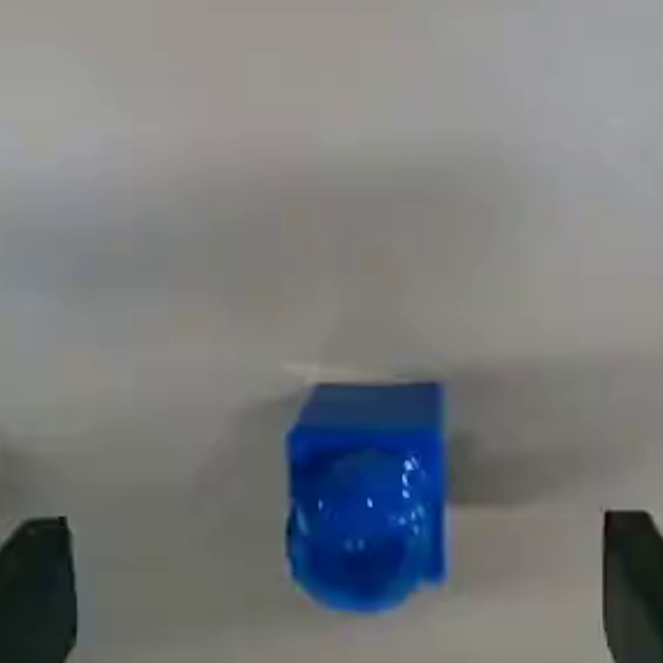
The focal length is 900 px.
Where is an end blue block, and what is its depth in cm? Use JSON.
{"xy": [366, 487], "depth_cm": 17.7}
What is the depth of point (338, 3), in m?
0.22
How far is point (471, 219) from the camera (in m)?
0.22
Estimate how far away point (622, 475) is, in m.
0.22
